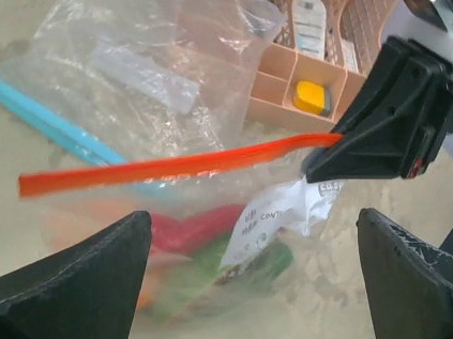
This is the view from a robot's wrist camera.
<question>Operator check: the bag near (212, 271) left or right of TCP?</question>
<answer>left</answer>
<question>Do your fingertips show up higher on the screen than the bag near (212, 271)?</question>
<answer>yes</answer>
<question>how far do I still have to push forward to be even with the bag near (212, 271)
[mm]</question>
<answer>75</answer>
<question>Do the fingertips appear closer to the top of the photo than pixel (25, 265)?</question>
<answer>yes</answer>
